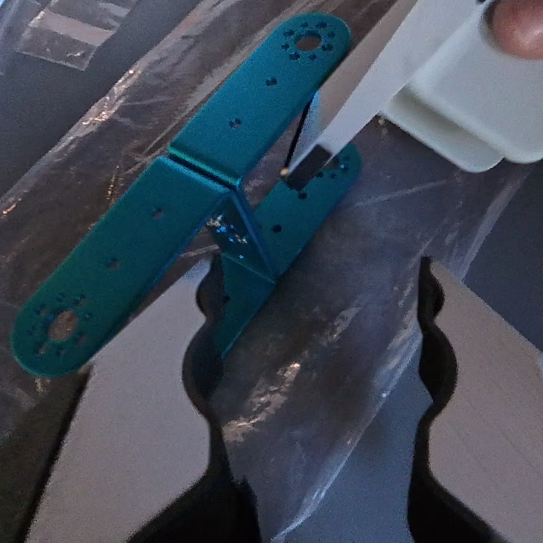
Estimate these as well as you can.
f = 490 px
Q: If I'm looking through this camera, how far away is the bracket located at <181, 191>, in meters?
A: 0.130 m
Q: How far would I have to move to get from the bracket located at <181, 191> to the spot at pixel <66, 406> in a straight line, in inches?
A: 2.5 in
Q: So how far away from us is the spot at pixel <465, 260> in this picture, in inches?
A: 6.7 in
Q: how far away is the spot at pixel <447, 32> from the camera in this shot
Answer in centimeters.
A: 11.9 cm
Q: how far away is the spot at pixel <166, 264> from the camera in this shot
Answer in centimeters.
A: 12.3 cm
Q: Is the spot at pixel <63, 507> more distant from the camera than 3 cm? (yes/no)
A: yes
